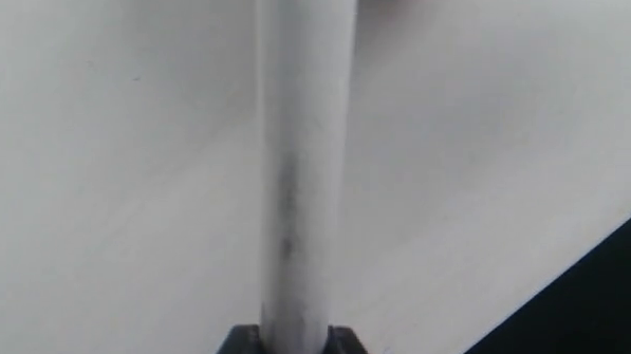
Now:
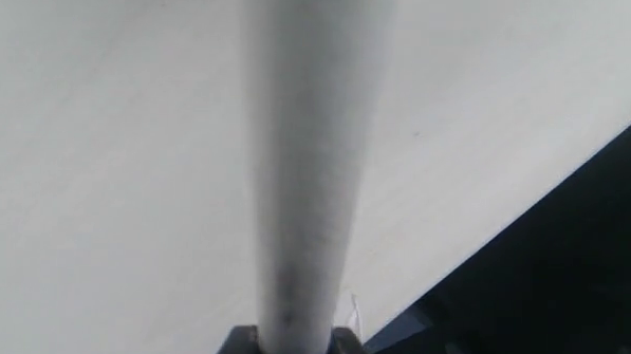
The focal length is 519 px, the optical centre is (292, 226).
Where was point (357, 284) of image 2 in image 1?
[400, 345]
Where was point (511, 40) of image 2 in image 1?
[528, 141]
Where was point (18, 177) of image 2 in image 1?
[121, 244]
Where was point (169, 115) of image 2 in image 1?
[245, 197]
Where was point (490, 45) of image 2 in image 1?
[511, 145]
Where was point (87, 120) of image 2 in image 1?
[179, 200]
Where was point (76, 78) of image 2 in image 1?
[174, 167]
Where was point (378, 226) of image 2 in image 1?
[419, 294]
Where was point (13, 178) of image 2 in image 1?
[116, 245]
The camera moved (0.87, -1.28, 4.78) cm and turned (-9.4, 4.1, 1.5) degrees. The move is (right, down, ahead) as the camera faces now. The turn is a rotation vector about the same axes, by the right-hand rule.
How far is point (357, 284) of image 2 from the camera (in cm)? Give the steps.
Match in image 1: (400, 345)
Lens distortion: small
With the camera's turn undone = (400, 345) rotated by (9.4, -4.1, -1.5) degrees = (362, 255)
Parallax in y = 255 - 284 = -29 px
Pixels from centre = 255 - 226 = 29 px
Depth = (focal length * move down - pixels from centre * move ahead) / parallax = (519 * (-1.28) - 29 * 4.78) / (-29) = (-664.32 - 138.62) / (-29) = -802.94 / (-29) = 27.7 cm
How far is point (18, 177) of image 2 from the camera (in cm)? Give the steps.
Match in image 1: (121, 244)
Lens distortion: small
With the camera's turn undone = (121, 244) rotated by (9.4, -4.1, -1.5) degrees = (77, 163)
Parallax in x = 77 - 18 = 59 px
Pixels from centre = 77 - 292 = -215 px
Depth = (focal length * move right - pixels from centre * move ahead) / parallax = (519 * 0.87 - (-215) * 4.78) / 59 = (451.53 - (-1027.7)) / 59 = 1479.23 / 59 = 25.1 cm
